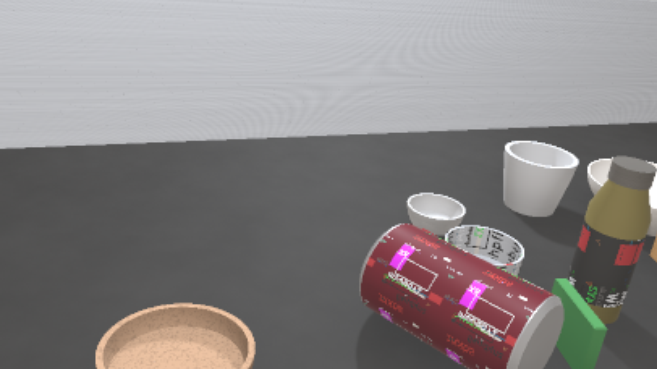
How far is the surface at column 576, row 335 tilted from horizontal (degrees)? 90
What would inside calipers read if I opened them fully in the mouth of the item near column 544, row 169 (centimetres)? 6
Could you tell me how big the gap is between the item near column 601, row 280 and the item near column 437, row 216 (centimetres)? 11
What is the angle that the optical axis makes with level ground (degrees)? 24
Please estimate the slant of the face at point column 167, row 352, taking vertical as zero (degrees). 90
